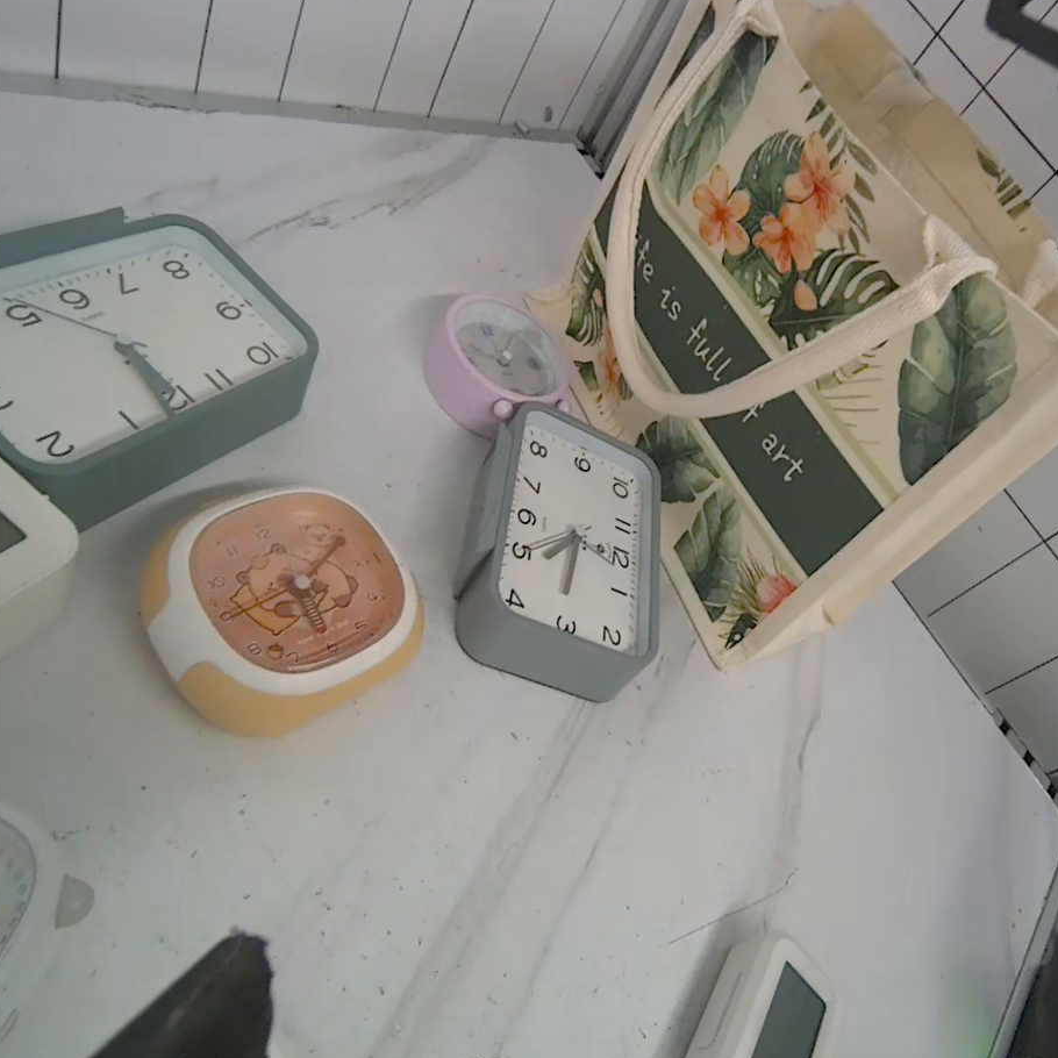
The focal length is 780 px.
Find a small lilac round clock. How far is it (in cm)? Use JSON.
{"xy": [492, 356], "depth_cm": 46.4}
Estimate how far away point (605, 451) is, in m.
0.469
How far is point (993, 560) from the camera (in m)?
0.668
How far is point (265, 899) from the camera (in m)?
0.290
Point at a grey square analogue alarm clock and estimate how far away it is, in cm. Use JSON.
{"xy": [97, 336], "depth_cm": 33.4}
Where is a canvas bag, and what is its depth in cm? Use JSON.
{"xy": [833, 322], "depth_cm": 38.8}
